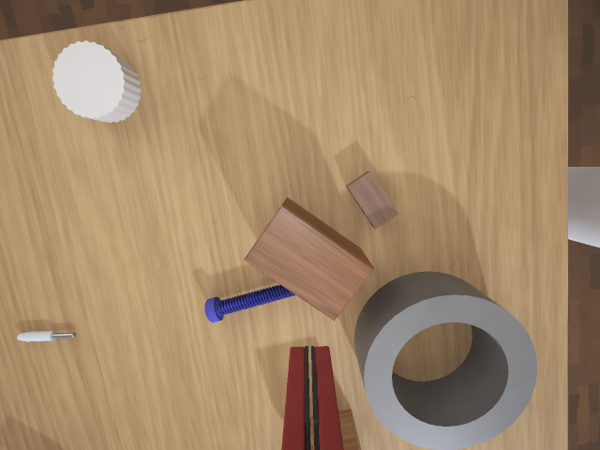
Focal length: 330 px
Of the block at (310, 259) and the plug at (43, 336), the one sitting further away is the plug.
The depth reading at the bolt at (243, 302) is 24.7 cm.
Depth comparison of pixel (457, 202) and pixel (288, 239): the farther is pixel (457, 202).
